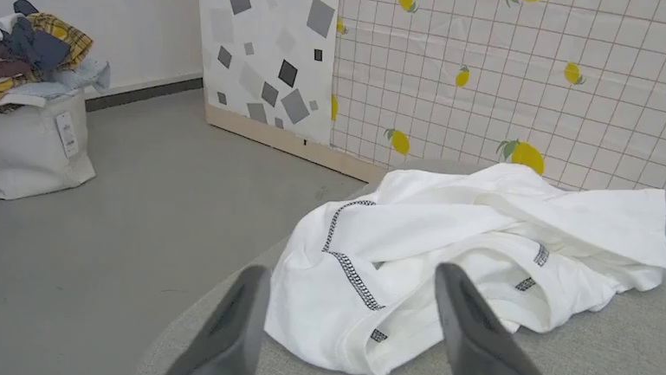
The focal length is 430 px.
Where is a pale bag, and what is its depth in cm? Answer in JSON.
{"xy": [16, 153], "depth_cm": 101.2}
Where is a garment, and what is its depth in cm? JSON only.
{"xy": [554, 247], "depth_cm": 33.6}
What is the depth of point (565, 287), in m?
0.314
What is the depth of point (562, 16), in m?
0.847
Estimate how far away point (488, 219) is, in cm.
32.9
